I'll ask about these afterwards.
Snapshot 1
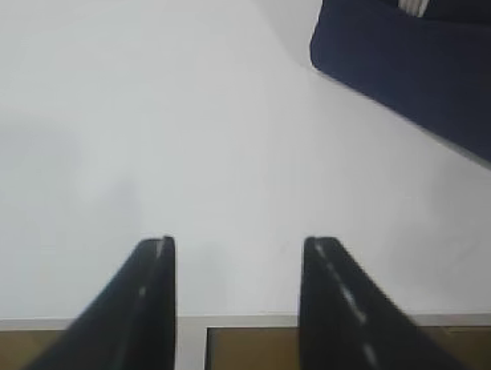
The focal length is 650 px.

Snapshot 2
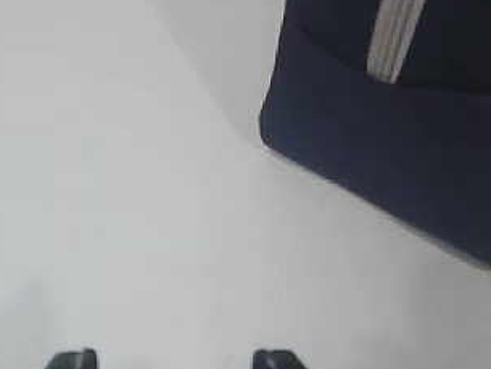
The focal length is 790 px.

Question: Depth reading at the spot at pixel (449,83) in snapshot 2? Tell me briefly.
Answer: Looks like 27.7 centimetres.

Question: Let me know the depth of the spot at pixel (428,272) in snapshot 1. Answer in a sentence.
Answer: The spot at pixel (428,272) in snapshot 1 sits about 30.7 centimetres away.

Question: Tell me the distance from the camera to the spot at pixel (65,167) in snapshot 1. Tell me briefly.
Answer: Estimated at 34.7 centimetres.

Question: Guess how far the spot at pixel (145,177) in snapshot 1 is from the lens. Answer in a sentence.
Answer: That's 34.1 centimetres.

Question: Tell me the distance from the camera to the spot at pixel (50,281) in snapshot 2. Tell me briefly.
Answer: 33.3 centimetres.

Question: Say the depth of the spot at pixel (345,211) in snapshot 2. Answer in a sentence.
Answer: It's roughly 35.8 centimetres from the lens.

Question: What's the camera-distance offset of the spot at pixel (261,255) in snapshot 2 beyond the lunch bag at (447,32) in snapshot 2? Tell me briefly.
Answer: About 8.2 centimetres further away.

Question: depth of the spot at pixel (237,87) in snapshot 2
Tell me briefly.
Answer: About 40.4 centimetres from the camera.

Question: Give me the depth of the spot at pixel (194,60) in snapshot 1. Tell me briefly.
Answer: 38.1 centimetres or so.

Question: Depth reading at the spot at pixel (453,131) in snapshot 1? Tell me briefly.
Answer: Somewhere near 32.0 centimetres.

